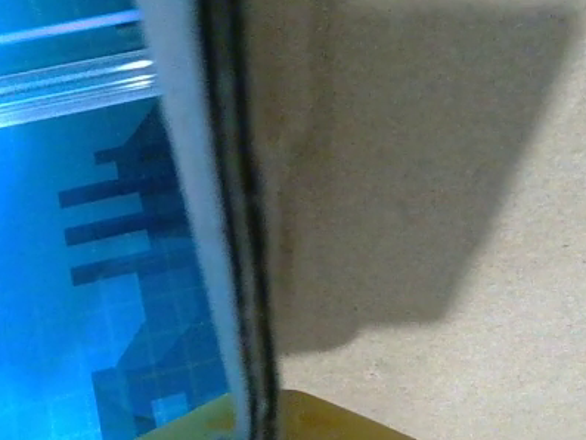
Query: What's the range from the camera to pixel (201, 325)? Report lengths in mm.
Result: 584 millimeters
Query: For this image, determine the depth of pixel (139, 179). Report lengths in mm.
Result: 620 millimeters
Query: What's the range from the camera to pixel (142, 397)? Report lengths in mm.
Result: 559 millimeters
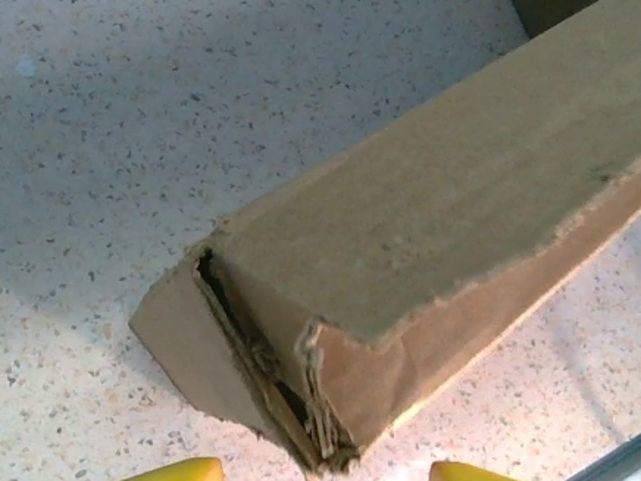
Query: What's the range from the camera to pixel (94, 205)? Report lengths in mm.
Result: 250 millimeters
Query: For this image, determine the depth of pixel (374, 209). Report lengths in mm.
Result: 98 millimeters
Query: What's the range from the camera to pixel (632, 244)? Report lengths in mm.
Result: 367 millimeters
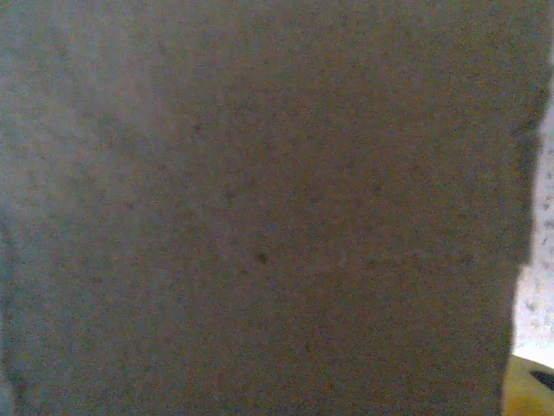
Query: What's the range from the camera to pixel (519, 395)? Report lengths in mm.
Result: 58 millimeters
